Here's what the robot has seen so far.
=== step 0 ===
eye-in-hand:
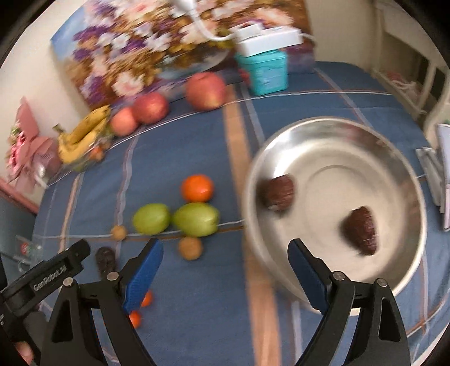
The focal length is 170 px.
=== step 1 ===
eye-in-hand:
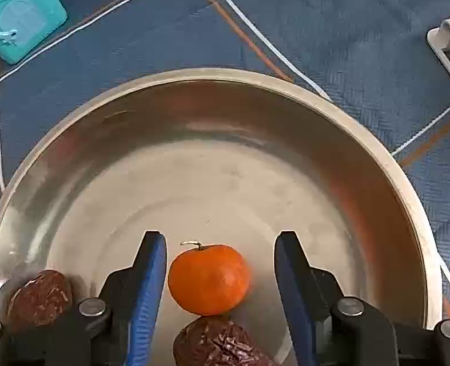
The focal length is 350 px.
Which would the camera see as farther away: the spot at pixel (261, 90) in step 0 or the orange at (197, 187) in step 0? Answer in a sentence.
Between the spot at pixel (261, 90) in step 0 and the orange at (197, 187) in step 0, the one lying at greater depth is the spot at pixel (261, 90) in step 0.

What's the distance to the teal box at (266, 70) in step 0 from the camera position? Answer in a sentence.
The teal box at (266, 70) in step 0 sits 24 cm from the camera.

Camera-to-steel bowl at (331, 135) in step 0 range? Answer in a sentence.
The depth of the steel bowl at (331, 135) in step 0 is 19 cm.

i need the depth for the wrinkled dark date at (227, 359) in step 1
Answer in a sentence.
The distance from the camera to the wrinkled dark date at (227, 359) in step 1 comes out to 13 cm.

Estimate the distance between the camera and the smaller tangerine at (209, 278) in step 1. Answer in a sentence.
The camera sees the smaller tangerine at (209, 278) in step 1 at a depth of 14 cm.

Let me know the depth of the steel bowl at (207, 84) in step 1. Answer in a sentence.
Along the camera's viewing axis, the steel bowl at (207, 84) in step 1 is 18 cm out.

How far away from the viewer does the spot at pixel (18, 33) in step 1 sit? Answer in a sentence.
The spot at pixel (18, 33) in step 1 is at a depth of 23 cm.

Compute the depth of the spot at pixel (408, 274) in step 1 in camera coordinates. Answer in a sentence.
The camera sees the spot at pixel (408, 274) in step 1 at a depth of 13 cm.

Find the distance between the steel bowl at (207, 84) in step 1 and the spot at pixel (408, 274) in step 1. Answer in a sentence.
The steel bowl at (207, 84) in step 1 and the spot at pixel (408, 274) in step 1 sit about 13 cm from each other.

